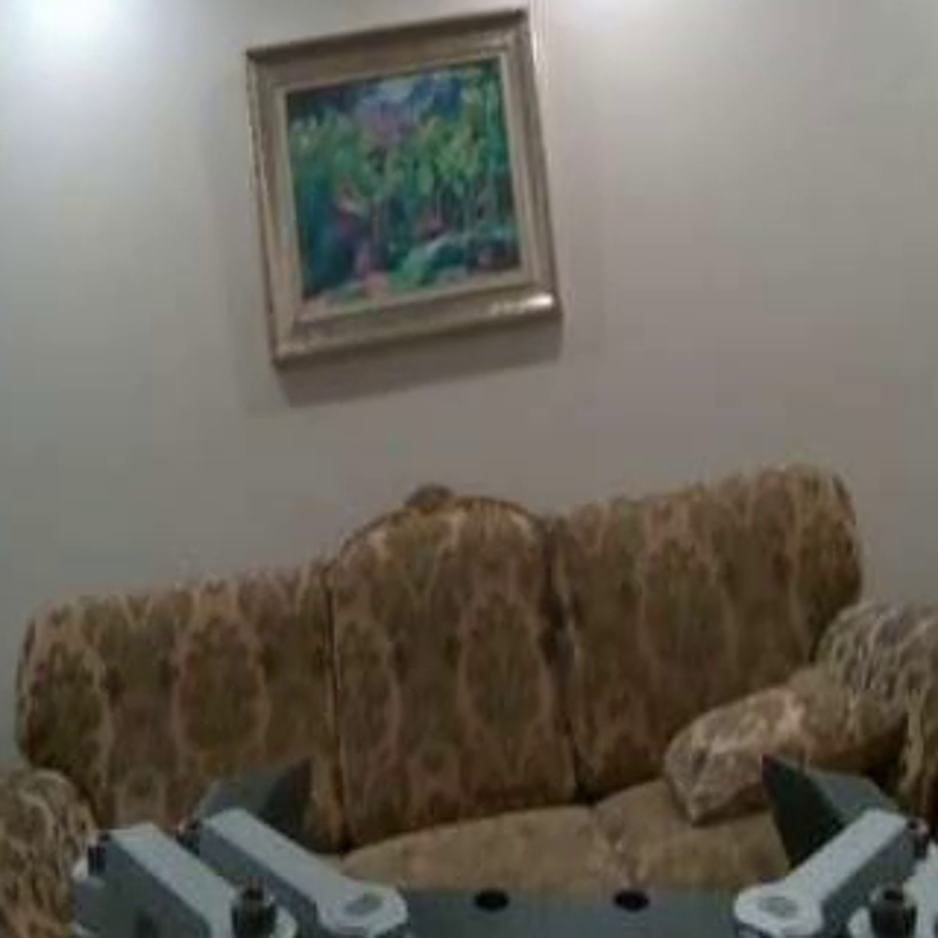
[request] Does the painting near (x=400, y=153) measure less than 2ft from side to side?
[reply] no
